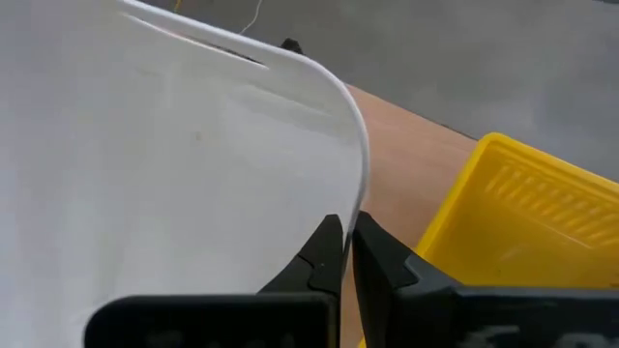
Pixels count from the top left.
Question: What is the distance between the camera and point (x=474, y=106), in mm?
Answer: 1246 mm, roughly.

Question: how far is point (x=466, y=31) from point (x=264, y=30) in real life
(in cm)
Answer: Looks like 95.0 cm.

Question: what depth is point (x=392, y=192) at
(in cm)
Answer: Roughly 31.2 cm from the viewpoint.

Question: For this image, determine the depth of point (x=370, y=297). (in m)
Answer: Point (x=370, y=297) sits about 0.073 m away.

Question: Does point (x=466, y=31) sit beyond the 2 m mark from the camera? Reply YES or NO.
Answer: NO

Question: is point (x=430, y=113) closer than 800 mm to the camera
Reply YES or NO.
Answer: NO

